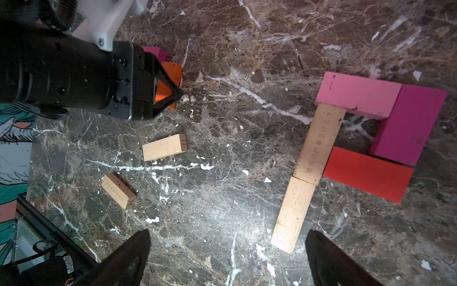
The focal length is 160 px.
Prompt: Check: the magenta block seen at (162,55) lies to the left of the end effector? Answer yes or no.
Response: yes

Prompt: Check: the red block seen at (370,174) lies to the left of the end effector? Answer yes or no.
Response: no

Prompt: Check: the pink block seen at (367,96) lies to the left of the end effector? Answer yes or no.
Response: no

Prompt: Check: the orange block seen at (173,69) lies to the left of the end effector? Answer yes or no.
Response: yes

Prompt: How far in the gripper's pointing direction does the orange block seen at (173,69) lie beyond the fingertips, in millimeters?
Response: Something like 197 millimeters.

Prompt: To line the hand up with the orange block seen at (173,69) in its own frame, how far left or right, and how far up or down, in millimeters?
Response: To center the orange block seen at (173,69) on the tool axis, the gripper moves 80 millimeters left and 77 millimeters up.

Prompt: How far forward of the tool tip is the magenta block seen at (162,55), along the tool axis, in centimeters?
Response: About 22 centimeters, forward only.

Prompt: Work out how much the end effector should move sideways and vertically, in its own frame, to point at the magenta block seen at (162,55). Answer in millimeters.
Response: Move the gripper 102 millimeters left and 96 millimeters up.

